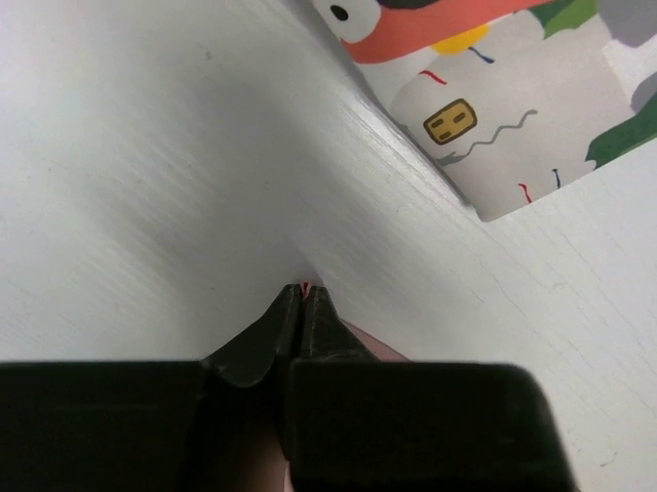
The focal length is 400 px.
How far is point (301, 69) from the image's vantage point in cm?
11.8

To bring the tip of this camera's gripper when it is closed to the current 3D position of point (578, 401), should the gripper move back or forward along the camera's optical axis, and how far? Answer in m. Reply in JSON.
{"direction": "forward", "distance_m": 0.022}

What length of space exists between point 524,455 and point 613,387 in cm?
18.1

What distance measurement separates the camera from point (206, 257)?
14.4cm

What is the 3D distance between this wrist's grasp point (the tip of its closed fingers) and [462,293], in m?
0.06

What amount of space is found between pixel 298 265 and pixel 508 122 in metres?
0.08

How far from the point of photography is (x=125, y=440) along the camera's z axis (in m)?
0.03

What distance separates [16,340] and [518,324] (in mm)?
198

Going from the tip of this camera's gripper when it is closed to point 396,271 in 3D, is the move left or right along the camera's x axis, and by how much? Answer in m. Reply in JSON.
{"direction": "right", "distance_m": 0.033}

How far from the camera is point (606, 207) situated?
0.444 feet

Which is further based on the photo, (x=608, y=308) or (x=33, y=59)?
(x=608, y=308)

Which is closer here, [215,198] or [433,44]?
[433,44]

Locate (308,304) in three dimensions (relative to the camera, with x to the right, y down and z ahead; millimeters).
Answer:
(-4, 17, 121)

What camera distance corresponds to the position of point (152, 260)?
0.14 meters

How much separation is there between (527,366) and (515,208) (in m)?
0.08

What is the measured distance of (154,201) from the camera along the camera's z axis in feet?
0.44

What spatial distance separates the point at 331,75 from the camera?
119mm

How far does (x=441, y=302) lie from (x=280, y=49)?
0.10m

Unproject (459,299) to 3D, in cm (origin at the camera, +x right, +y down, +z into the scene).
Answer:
(5.2, 1.9, 15.1)

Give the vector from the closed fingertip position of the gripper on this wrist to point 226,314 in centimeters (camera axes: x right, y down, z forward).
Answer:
(-3.1, 0.8, 0.4)

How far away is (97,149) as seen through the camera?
5.03 inches

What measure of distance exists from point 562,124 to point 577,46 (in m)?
0.02

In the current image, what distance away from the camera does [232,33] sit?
0.11 metres

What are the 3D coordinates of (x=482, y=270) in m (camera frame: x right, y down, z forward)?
(0.059, 0.007, 0.145)

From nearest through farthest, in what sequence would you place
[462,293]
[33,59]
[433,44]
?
[433,44] → [33,59] → [462,293]

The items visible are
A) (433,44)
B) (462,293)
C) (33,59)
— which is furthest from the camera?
(462,293)
